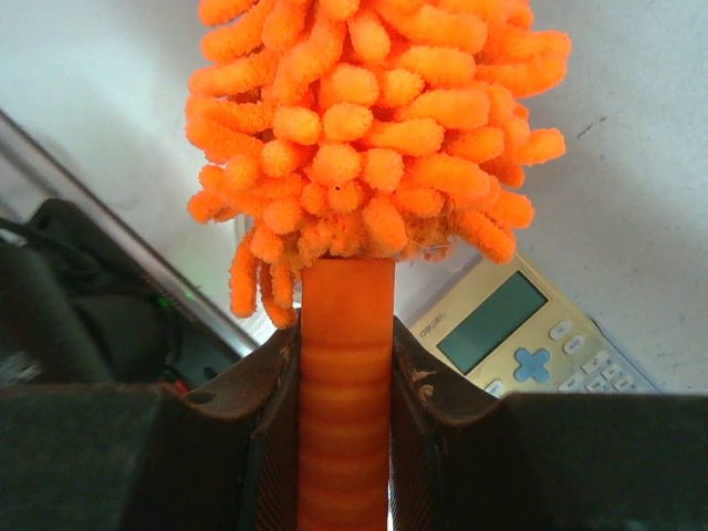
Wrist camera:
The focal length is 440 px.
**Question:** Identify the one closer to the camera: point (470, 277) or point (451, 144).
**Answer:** point (451, 144)

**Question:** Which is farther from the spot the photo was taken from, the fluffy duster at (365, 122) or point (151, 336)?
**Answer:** point (151, 336)

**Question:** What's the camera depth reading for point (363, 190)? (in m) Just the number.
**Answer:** 0.098

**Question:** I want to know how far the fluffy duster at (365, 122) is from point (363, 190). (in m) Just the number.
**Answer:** 0.015

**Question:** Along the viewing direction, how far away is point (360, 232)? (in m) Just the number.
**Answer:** 0.102

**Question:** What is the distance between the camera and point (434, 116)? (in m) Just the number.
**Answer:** 0.090

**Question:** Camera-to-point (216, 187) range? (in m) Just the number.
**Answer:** 0.104

